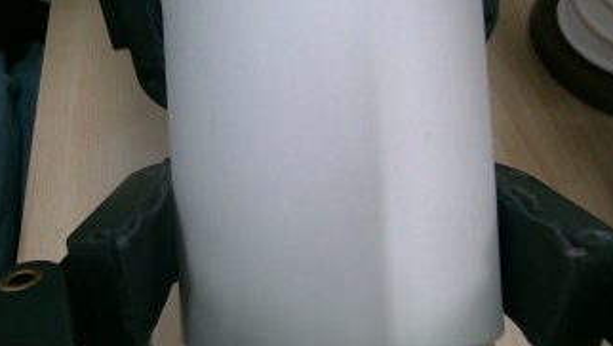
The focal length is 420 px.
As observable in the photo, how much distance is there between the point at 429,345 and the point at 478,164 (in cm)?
3.3

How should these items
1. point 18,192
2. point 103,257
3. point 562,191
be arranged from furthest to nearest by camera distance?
1. point 18,192
2. point 562,191
3. point 103,257

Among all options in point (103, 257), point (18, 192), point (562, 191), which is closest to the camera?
point (103, 257)

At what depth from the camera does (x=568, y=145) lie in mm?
201

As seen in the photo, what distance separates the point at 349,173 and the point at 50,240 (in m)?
0.180

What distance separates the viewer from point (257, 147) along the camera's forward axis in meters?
0.069

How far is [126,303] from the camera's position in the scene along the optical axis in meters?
0.065

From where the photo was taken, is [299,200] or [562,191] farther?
[562,191]

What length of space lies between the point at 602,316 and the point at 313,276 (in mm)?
47

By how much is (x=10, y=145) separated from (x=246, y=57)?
216mm

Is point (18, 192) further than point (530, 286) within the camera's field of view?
Yes

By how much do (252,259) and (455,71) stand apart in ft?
0.159

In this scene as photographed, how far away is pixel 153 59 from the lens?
4.73 inches

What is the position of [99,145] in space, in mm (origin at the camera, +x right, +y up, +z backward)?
(-108, 14, -211)

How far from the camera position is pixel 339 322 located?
6.6cm

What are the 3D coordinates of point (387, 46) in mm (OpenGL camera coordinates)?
(13, 21, -68)

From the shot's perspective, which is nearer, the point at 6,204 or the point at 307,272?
the point at 307,272

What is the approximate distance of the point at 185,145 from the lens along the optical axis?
0.077 m

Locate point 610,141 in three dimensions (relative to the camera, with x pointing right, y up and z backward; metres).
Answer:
(0.144, 0.015, -0.201)

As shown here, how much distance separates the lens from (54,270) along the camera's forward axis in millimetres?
63

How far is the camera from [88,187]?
20.1 centimetres

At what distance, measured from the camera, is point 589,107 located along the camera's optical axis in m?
0.209

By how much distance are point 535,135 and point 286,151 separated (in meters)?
0.178
